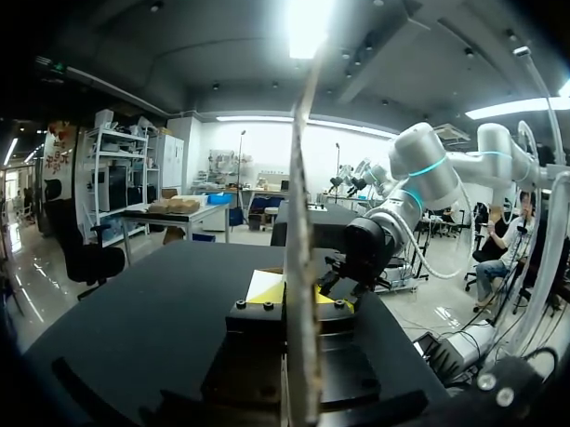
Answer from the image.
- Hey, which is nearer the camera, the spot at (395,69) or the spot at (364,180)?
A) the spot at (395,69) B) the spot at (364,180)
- B
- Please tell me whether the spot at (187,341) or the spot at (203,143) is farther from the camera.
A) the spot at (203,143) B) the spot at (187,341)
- A
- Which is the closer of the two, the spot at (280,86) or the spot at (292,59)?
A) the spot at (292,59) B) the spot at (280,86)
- A
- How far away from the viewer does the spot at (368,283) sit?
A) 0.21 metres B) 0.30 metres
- B
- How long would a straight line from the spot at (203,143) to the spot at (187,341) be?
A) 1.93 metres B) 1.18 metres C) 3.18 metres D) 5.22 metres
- D
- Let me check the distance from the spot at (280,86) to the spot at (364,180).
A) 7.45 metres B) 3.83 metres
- B
